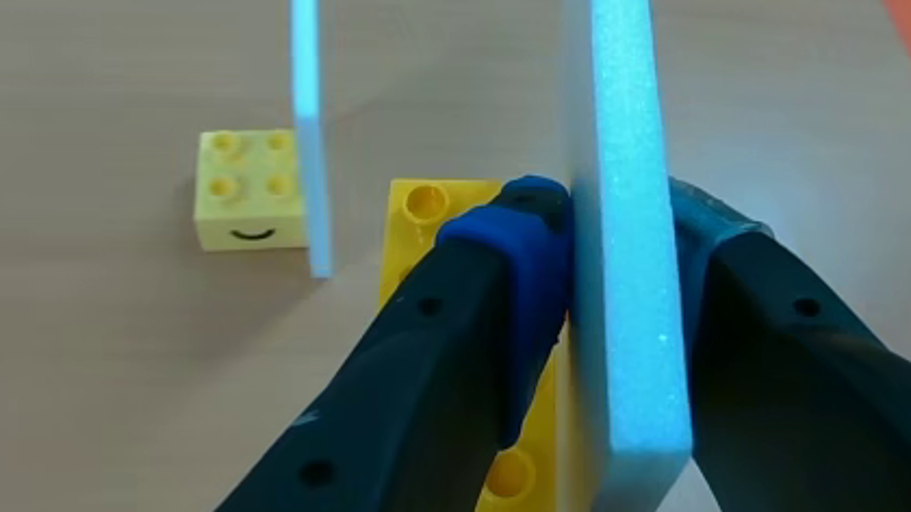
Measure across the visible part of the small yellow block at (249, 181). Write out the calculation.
Physical size ≈ 3.5 cm
Edges: (249, 131), (249, 248)
Size in pixels = 248 − 131 = 117 px
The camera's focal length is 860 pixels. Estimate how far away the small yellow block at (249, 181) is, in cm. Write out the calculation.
Depth = focal length × physical size ÷ size in pixels = 860 × 3.5 ÷ 117 = 25.7 cm
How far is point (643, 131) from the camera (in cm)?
9.0
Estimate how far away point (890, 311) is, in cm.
28.7
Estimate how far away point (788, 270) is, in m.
0.096
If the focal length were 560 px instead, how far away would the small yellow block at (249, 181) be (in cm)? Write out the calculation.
Depth = focal length × physical size ÷ size in pixels = 560 × 3.5 ÷ 117 = 16.8 cm
